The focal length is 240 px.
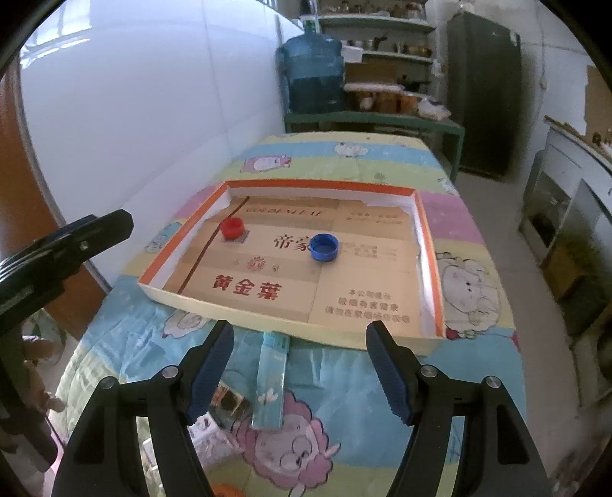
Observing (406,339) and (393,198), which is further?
(393,198)

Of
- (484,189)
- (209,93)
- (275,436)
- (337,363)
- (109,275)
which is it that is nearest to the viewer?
(275,436)

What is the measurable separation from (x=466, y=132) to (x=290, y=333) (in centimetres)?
208.1

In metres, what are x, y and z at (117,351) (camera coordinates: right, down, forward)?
(-0.203, 0.100, 0.186)

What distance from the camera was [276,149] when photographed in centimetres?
56.1

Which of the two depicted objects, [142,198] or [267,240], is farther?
[142,198]

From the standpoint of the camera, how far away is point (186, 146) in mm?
387

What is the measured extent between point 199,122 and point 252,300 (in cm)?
41.8

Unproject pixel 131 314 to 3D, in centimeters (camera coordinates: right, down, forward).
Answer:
(-20.3, 6.3, 22.2)

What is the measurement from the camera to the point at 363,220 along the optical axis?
0.293 m

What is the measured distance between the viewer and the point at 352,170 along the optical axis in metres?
0.418

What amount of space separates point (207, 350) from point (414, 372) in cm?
7.9

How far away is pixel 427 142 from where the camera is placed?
1.704 meters

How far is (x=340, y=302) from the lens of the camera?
0.214 m

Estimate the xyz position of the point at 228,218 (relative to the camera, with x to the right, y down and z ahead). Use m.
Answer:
(-0.096, -0.056, 0.294)

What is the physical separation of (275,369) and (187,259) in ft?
0.609

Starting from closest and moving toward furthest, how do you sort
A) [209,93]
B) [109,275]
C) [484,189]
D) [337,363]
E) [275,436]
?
[275,436], [337,363], [109,275], [209,93], [484,189]

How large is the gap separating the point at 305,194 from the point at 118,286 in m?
0.309

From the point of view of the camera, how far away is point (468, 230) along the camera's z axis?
10.69 inches

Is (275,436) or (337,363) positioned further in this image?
(337,363)

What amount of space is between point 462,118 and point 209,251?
2.031 meters

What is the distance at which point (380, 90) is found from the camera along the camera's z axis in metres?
0.784

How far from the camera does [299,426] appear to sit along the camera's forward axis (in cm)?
14.0
